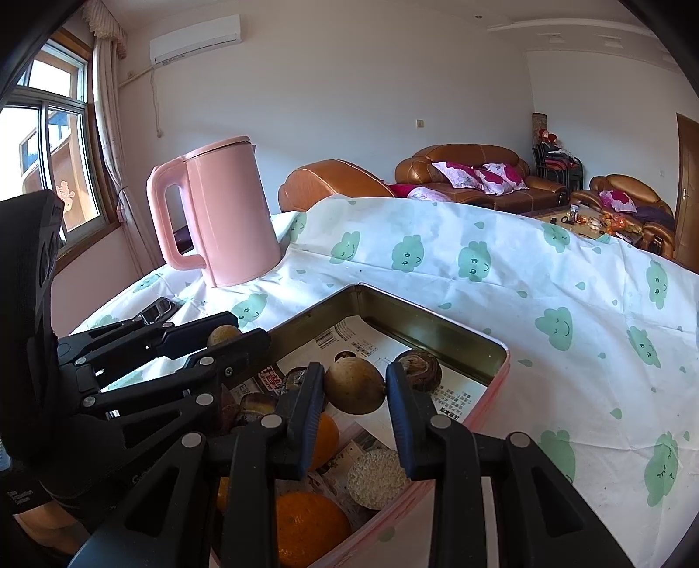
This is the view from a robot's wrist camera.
30cm — is the dark brown rough-skinned fruit seen at <420, 367> closer than that to the camera?
yes
distance from camera to the spot at <365, 470> in cm?
11.5
Range to the spot at <136, 236> in cm?
147.5
